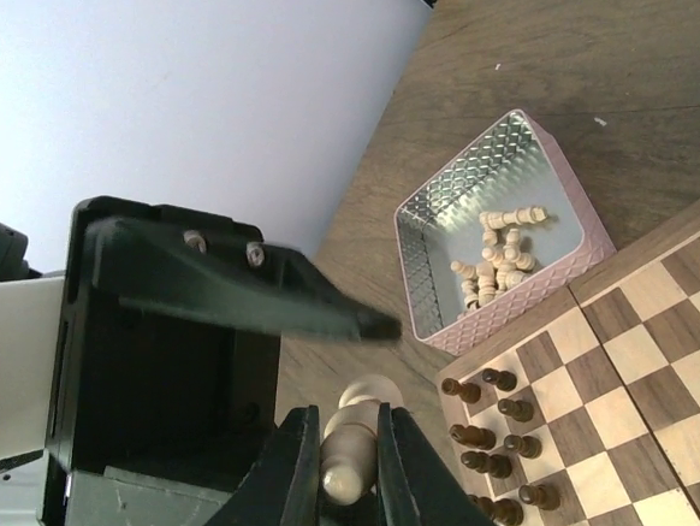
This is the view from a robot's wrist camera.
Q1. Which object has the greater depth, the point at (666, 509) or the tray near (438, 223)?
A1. the tray near (438, 223)

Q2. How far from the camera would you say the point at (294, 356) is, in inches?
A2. 27.1 inches

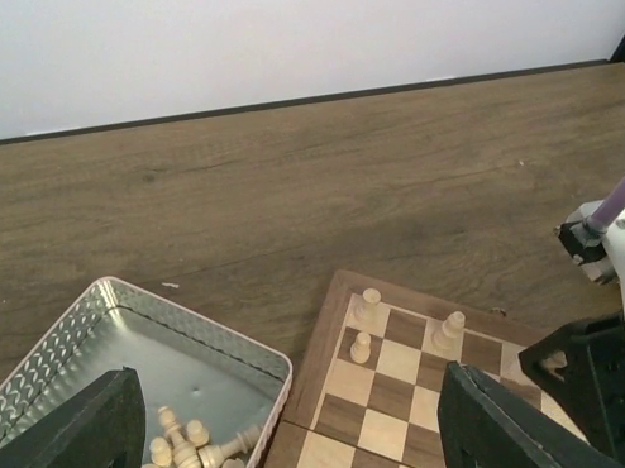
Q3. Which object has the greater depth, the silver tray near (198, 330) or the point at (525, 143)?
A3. the point at (525, 143)

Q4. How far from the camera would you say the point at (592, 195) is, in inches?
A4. 22.5 inches

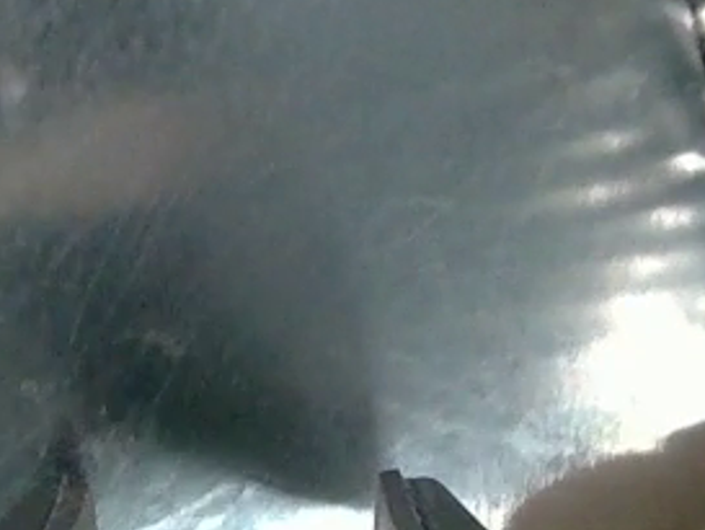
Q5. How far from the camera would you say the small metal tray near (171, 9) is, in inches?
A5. 3.6 inches

